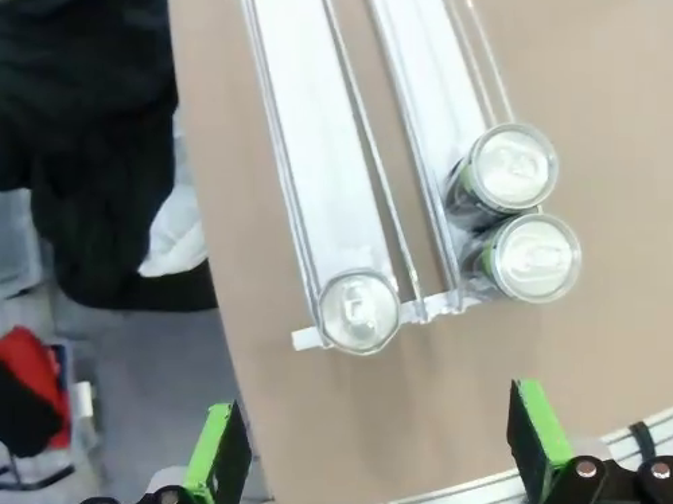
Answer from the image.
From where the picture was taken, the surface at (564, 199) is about 417 mm away.
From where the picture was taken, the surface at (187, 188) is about 930 mm away.
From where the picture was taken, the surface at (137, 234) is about 918 mm away.
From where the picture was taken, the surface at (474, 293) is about 411 mm away.
